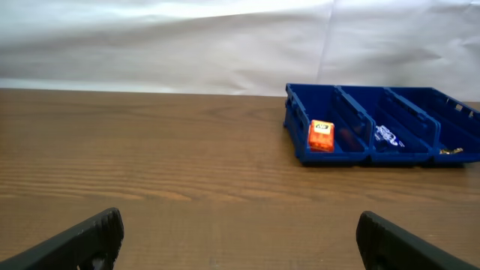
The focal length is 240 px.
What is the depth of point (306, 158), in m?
0.37
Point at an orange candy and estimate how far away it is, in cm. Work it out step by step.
Position in the image: (320, 131)
Endpoints: (308, 134), (333, 136)
Apparent size = sqrt((333 - 308)^2 + (136 - 134)^2) = 25 px
Actual size ≈ 3.9 cm
Depth = focal length * actual size / apparent size = 240 * 3.9 / 25 = 37.4 cm
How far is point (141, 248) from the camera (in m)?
0.26
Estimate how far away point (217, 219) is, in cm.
30.0
